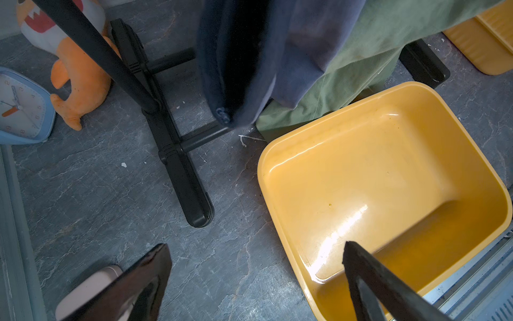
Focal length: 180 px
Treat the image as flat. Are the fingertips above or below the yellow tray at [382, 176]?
below
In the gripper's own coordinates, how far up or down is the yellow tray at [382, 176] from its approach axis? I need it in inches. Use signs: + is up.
-3.9
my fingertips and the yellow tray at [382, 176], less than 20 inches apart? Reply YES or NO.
YES
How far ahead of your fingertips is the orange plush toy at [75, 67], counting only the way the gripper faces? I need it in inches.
9.9
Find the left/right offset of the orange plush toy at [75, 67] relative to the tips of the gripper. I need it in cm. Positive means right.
-28.8
